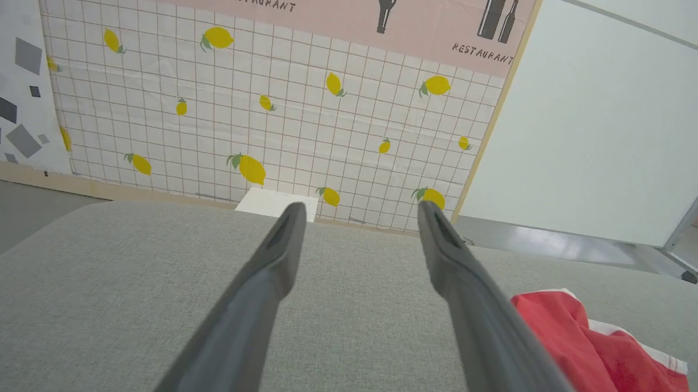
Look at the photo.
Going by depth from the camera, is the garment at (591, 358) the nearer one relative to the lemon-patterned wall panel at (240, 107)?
Yes.

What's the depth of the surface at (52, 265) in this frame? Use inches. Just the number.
10.3

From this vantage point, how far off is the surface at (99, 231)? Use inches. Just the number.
12.4

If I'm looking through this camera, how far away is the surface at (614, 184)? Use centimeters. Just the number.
110.9

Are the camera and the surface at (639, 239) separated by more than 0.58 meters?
Yes.

